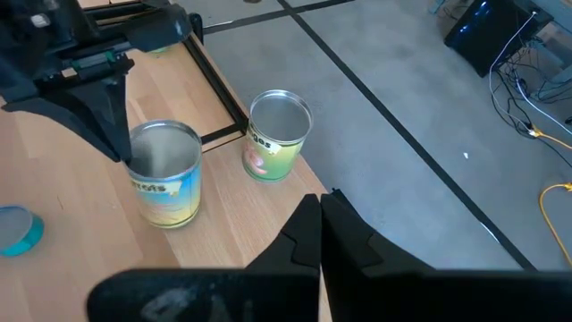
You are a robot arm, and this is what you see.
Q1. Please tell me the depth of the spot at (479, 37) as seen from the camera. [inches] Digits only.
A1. 89.4

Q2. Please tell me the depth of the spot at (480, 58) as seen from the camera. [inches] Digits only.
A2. 90.5

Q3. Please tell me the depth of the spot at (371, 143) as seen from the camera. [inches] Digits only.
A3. 68.3

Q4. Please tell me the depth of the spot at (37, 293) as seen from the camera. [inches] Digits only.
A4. 15.0

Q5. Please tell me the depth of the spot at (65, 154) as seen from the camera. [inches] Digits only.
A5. 18.9

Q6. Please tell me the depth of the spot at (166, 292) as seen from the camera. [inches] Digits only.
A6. 1.4

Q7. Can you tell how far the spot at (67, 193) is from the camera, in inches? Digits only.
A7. 17.8

